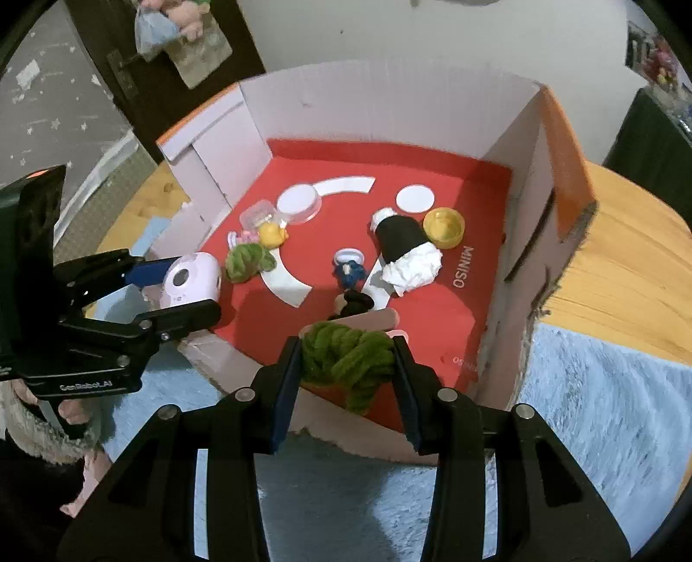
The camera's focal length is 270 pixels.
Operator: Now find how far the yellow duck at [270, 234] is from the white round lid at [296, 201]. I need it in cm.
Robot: Approx. 4.0cm.
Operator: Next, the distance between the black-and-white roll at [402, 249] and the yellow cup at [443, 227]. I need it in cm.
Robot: Approx. 3.9cm.
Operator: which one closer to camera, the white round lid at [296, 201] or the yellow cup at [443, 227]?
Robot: The yellow cup.
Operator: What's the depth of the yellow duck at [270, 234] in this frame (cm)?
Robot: Approx. 20.8cm.
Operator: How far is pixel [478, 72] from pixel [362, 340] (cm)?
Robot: Approx. 18.4cm.
